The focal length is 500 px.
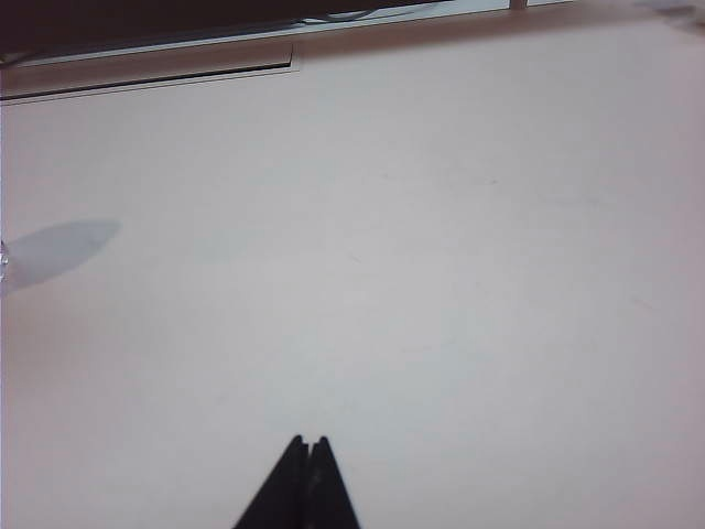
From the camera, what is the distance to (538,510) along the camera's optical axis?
188mm

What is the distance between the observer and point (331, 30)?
0.72 meters

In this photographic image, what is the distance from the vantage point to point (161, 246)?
0.34 metres

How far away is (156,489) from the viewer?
210mm

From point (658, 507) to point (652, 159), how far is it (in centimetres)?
27.5

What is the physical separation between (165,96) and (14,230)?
10.09 inches

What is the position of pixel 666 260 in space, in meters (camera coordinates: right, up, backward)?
(0.176, 0.001, -0.288)

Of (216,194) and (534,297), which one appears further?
(216,194)

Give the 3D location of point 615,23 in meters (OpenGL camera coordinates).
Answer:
(0.323, 0.301, -0.632)

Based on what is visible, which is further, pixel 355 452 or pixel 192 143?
pixel 192 143

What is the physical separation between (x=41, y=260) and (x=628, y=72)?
1.804 feet

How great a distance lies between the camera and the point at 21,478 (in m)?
0.22

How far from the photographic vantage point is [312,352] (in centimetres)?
26.0

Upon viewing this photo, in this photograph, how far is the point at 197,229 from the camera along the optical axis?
1.168 ft

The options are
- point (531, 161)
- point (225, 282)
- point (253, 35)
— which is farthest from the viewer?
point (253, 35)

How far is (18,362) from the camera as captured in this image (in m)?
0.27

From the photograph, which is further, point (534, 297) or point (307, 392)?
point (534, 297)

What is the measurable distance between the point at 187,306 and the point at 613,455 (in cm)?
22.8

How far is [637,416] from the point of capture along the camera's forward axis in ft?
0.70

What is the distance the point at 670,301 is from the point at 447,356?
0.12 m

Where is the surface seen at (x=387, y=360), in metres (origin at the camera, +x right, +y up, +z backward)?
(0.014, -0.049, -0.251)

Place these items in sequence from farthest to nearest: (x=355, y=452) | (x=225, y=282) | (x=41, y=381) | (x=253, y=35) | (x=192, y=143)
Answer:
(x=253, y=35), (x=192, y=143), (x=225, y=282), (x=41, y=381), (x=355, y=452)

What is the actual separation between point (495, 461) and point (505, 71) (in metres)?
0.45
